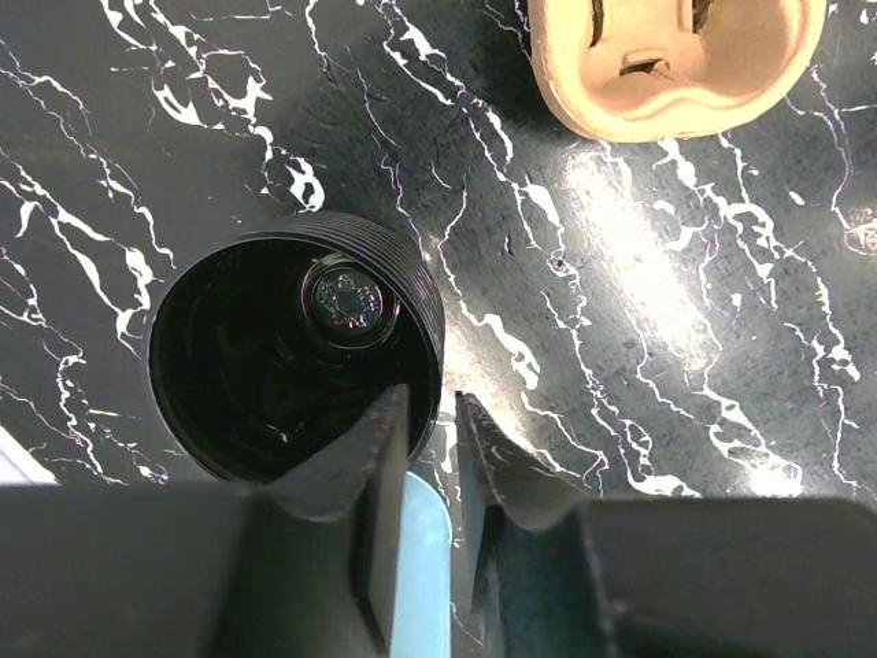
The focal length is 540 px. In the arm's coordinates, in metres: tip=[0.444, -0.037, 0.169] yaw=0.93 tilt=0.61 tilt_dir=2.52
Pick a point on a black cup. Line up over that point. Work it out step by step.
Black cup: pixel (233, 398)
Spot straight below the gripper: (441, 299)
Gap right in the picture ≈ -0.074 m
Gap up in the picture ≈ -0.016 m
Picture right, in the arm's axes = (cos(yaw), sin(yaw)) = (cos(0.93), sin(0.93)) = (0.598, 0.802)
Picture up, in the arm's axes = (-sin(yaw), cos(yaw)) = (-0.802, 0.598)
Move = gap right · picture right + gap up · picture up = -0.074 · (0.598, 0.802) + (-0.016) · (-0.802, 0.598) = (-0.031, -0.069) m
Goal = tip + move = (0.444, -0.037) + (-0.031, -0.069) = (0.413, -0.106) m
Distance to move = √((-0.031)² + (-0.069)²) = 0.076 m
Lined up already (within 0.02 m)? 0.076 ≥ 0.02, so no
